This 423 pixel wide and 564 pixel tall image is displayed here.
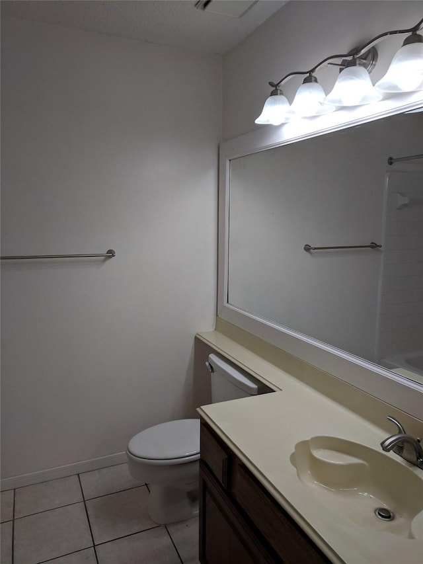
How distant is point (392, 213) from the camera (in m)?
1.38

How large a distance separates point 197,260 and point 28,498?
4.93 feet

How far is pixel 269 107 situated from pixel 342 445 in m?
1.30

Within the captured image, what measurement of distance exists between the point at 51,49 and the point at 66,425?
1886 mm

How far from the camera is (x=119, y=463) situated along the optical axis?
2.39 m

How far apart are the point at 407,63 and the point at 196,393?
198 cm

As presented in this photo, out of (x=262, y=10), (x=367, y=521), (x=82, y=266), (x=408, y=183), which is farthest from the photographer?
(x=82, y=266)

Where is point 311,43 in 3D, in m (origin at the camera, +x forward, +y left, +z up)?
(1.67, -0.39, 0.94)

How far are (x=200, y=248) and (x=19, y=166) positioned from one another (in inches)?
40.0

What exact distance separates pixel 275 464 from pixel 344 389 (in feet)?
1.56

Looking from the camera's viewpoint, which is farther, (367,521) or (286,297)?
(286,297)

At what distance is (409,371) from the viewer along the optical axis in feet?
4.26

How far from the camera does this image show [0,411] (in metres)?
2.11

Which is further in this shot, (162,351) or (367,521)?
(162,351)

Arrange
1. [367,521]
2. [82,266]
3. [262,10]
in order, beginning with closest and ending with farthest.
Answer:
[367,521]
[262,10]
[82,266]

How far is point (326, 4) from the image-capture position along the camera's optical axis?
5.17 ft

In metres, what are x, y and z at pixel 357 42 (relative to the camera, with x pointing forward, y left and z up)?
(1.44, -0.50, 0.81)

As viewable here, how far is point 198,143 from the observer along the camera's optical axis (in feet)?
7.77

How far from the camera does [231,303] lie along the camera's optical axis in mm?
2398

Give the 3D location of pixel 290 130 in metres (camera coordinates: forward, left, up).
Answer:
(1.80, -0.34, 0.64)

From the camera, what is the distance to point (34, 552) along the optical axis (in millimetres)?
1776

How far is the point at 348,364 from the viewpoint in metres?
1.50
